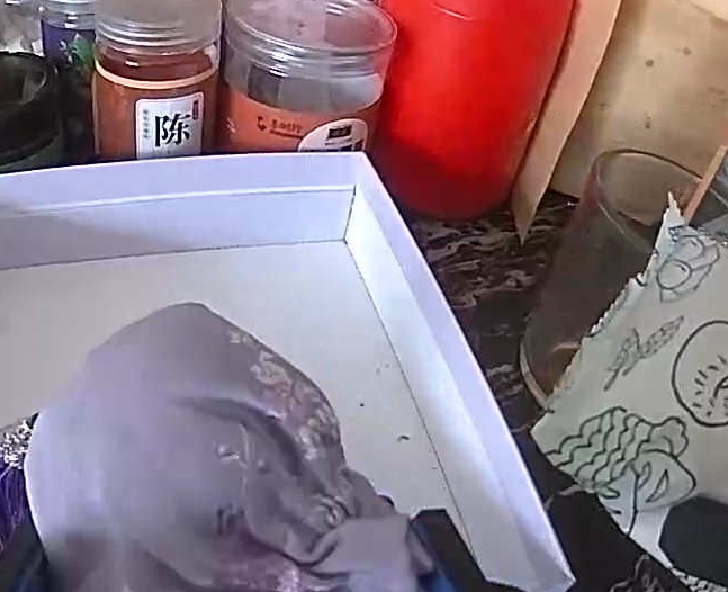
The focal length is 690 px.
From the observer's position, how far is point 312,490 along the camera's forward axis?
10.0 centimetres

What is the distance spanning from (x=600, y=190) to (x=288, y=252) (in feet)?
0.54

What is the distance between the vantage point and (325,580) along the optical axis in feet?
0.30

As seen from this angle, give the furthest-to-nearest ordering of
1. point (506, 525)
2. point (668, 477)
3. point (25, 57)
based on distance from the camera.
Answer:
point (25, 57)
point (506, 525)
point (668, 477)

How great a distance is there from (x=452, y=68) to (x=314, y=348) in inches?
6.24

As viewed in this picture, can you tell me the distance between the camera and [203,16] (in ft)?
0.97

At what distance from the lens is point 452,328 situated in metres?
0.27

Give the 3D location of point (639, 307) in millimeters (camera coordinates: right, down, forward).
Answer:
(59, 2, 139)

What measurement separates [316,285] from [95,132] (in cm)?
13.7

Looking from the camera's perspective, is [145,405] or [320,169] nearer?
[145,405]

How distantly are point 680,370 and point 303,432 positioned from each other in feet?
0.25

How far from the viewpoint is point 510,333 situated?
35.7 cm

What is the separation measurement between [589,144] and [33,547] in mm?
395

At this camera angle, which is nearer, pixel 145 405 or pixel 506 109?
pixel 145 405

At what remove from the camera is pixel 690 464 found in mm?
121

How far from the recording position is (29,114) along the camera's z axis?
29.0 cm

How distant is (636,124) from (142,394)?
1.225 ft

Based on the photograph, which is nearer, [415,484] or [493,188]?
[415,484]

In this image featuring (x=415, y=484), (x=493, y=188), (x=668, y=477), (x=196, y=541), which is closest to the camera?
(x=196, y=541)

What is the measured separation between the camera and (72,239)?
1.021ft

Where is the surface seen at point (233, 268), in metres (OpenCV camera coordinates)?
(-0.065, -0.014, 0.340)

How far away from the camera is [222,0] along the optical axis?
321 mm

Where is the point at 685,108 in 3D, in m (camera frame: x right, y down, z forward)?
(0.196, -0.111, 0.372)
